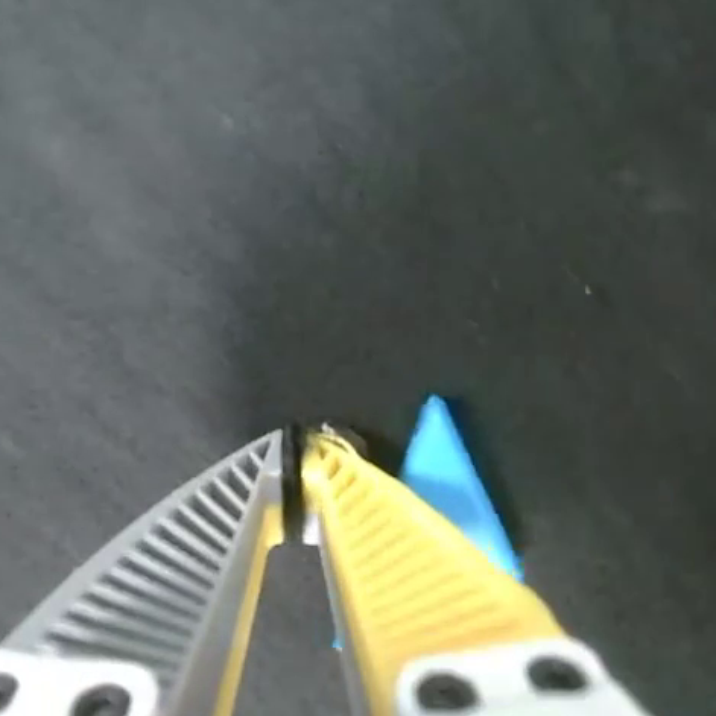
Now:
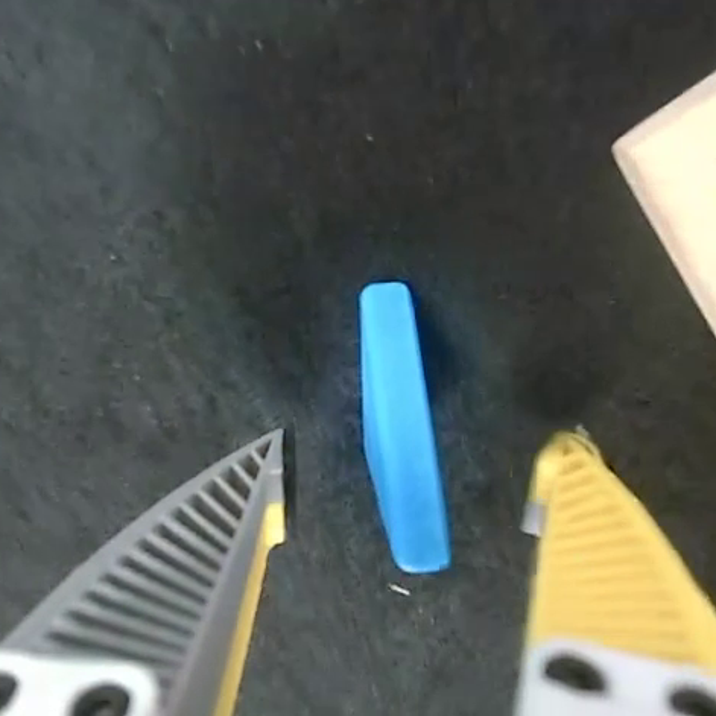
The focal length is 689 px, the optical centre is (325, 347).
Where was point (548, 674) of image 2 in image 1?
on the gripper
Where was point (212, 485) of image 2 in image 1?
on the gripper
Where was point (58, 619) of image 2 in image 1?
on the gripper
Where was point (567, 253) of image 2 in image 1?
out of view
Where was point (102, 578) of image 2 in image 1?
on the gripper
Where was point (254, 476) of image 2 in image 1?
on the gripper
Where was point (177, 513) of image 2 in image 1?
on the gripper
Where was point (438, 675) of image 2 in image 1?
out of view
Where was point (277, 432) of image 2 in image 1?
on the gripper
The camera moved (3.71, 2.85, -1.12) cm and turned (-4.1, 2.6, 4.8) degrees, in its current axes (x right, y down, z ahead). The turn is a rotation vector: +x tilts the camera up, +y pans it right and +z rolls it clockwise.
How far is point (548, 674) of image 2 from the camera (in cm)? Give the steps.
Match in image 1: it moves with the camera, so can't triangulate
Estimated depth ≈ 7.4 cm
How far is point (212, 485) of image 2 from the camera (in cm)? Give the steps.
Match in image 1: it moves with the camera, so can't triangulate
Estimated depth ≈ 11.0 cm
